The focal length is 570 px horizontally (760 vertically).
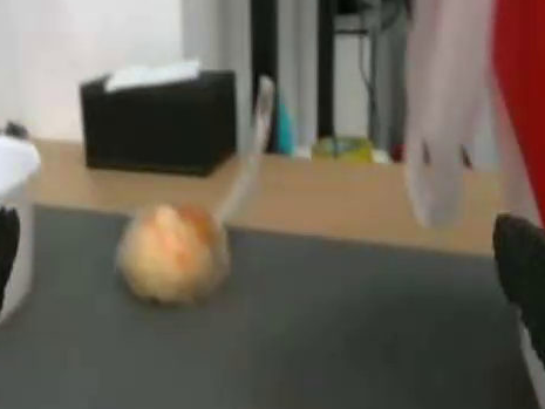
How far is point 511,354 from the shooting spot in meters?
0.426

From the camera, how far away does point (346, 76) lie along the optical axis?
6.302 ft

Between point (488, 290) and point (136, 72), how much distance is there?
522 millimetres

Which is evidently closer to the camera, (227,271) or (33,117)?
(227,271)

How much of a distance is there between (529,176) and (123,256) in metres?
0.349

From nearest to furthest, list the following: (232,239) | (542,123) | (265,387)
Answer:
(542,123) → (265,387) → (232,239)

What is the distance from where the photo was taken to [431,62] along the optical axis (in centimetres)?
24.0

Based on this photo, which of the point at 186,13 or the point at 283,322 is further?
the point at 186,13

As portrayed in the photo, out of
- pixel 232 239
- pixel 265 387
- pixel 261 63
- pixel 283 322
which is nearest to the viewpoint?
pixel 265 387

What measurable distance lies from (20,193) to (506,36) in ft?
1.193

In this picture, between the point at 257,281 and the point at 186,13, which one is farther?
the point at 186,13

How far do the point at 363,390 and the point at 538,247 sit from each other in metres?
0.294

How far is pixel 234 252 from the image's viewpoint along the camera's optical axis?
576mm

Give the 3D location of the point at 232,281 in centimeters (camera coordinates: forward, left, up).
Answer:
(52.4, 3.8, -5.4)

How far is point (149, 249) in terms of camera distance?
47.0 centimetres

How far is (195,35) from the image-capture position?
92.5 cm

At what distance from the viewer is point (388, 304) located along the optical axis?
488mm

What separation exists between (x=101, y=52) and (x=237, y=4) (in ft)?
0.908

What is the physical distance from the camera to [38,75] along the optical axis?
972 millimetres

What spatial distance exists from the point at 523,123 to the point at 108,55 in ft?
2.628

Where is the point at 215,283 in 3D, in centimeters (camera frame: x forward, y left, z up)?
(50.1, 5.2, -5.2)

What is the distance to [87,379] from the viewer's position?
405 millimetres

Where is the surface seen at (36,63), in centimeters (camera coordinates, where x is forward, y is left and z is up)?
(96.5, 41.4, 18.5)
